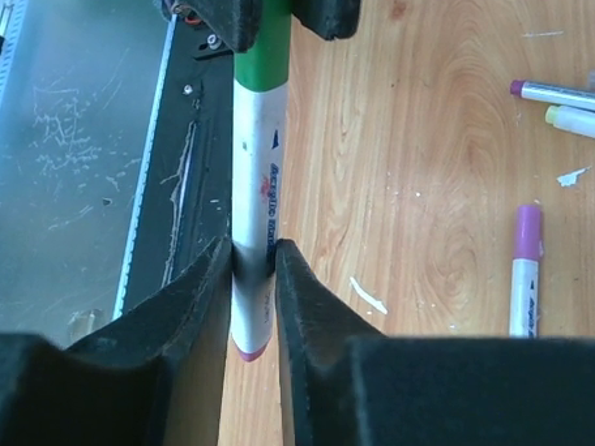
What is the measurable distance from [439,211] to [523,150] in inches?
2.40

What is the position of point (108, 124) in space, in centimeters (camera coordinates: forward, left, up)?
(53.0, 20.2, 10.6)

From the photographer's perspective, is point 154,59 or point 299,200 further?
point 154,59

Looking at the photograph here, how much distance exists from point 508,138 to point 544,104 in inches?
1.10

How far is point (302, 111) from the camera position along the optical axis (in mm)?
397

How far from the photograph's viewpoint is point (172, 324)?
0.088 metres

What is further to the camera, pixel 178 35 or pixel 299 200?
pixel 178 35

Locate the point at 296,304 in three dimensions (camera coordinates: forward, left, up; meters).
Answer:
(0.095, 0.000, -0.015)

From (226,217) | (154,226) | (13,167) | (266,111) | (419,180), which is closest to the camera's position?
(266,111)

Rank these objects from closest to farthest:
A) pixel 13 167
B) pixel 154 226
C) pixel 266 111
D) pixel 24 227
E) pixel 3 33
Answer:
pixel 266 111
pixel 154 226
pixel 24 227
pixel 13 167
pixel 3 33

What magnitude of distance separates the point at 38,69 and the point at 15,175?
0.487 ft

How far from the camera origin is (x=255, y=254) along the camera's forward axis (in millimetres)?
139

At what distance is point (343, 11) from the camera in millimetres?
89

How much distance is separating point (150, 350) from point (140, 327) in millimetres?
11

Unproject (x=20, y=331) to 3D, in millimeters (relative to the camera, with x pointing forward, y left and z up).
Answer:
(533, 295, -116)

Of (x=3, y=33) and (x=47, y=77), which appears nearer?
(x=47, y=77)

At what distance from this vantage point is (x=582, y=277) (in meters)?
0.274

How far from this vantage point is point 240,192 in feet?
0.425

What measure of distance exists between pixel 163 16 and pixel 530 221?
0.421 metres

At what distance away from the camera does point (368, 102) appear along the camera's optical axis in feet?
1.200

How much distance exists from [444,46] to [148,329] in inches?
12.58

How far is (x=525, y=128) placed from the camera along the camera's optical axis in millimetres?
304

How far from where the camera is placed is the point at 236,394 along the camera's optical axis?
37.5 centimetres
